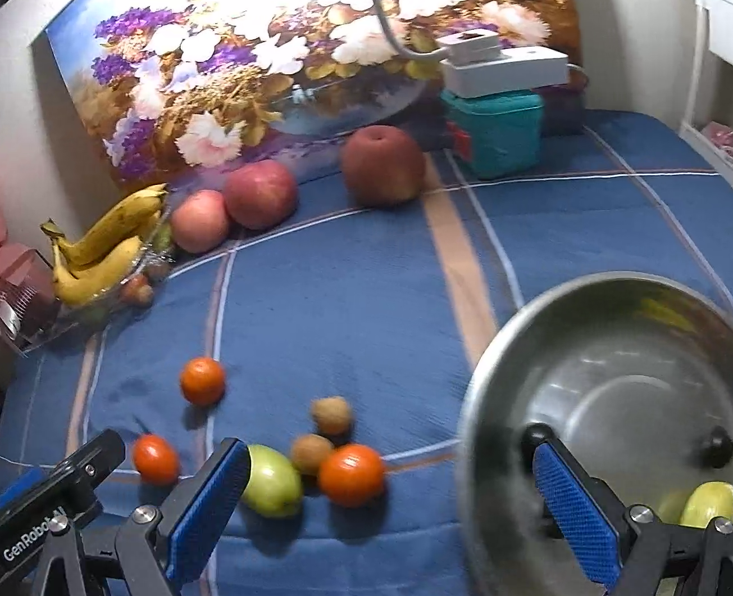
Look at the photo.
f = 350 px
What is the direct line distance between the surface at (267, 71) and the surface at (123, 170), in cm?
About 22.4 cm, straight-line.

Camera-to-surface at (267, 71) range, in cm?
29.9 cm from the camera.

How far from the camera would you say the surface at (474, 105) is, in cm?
Estimated at 26.0 cm.

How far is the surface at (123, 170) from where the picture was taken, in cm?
About 34.6 cm.

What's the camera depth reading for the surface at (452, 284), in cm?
The surface at (452, 284) sits about 24.2 cm away.

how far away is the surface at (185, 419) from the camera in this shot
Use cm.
Looks like 24.0 cm.

